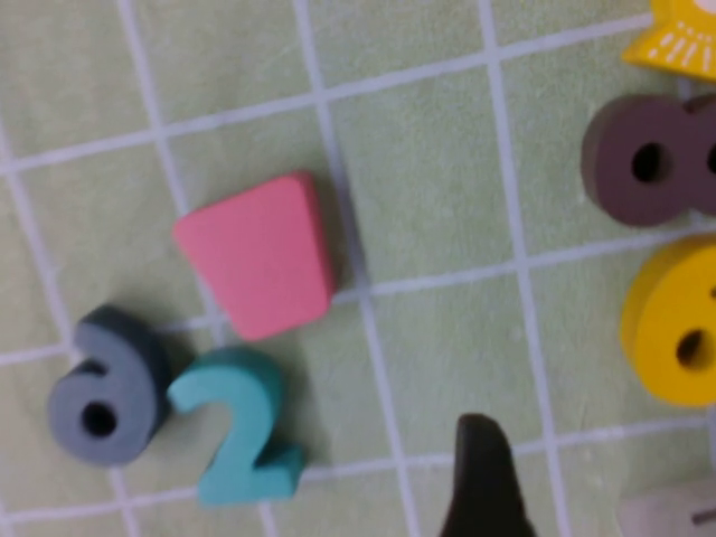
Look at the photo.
**Question:** Roughly how far is the spot at (482, 389) from the spot at (153, 109) in the actual scene?
**Answer:** approximately 10.5 centimetres

**Question:** Locate a pink trapezoid and estimate the distance from the camera (cm). Don't guess: give "None" if it isn't shown.
**Answer:** (260, 270), 15.5 centimetres

**Question:** Find the distance between the grey numeral and the camera. Don't guess: give "None" if it isn't shown.
**Answer:** approximately 16.8 centimetres

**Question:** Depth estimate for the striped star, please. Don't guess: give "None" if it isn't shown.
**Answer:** None

